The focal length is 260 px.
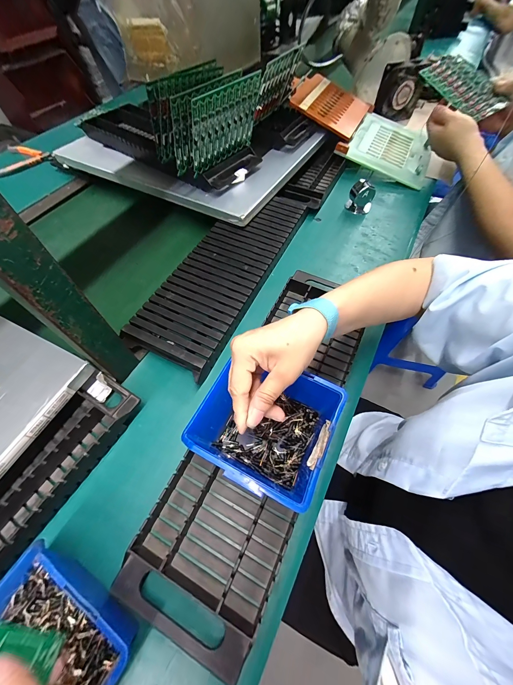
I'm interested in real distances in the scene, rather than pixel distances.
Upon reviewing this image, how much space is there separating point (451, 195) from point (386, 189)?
0.189 metres

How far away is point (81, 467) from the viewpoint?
0.973 feet

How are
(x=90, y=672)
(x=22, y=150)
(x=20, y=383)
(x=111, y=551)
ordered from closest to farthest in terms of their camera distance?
(x=90, y=672), (x=111, y=551), (x=20, y=383), (x=22, y=150)

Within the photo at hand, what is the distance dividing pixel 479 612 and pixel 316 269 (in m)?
0.428

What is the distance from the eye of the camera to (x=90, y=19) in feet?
3.337

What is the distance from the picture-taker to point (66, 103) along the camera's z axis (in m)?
1.730

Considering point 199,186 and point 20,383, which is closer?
point 20,383

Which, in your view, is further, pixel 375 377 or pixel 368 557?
pixel 375 377

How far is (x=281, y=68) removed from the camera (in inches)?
20.39

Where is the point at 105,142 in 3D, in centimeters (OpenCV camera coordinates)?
(-34.7, -45.8, 60.2)

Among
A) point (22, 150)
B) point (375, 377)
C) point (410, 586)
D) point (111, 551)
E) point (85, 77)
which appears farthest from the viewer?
point (85, 77)

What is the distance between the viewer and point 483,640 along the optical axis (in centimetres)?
12.6

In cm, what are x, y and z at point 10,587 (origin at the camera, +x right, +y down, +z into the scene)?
(-22.2, 22.0, 23.7)

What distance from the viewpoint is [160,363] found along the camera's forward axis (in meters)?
0.389

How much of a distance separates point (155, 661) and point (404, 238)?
27.39 inches

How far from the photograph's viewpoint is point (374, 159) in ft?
2.086

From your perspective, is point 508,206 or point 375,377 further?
point 375,377

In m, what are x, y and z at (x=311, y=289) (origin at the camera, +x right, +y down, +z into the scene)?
(0.087, -0.085, 0.419)

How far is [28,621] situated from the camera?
0.752ft

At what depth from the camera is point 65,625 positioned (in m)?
0.226

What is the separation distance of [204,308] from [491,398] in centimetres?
33.9

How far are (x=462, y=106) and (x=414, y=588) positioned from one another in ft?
2.938

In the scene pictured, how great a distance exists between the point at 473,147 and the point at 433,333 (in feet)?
1.751
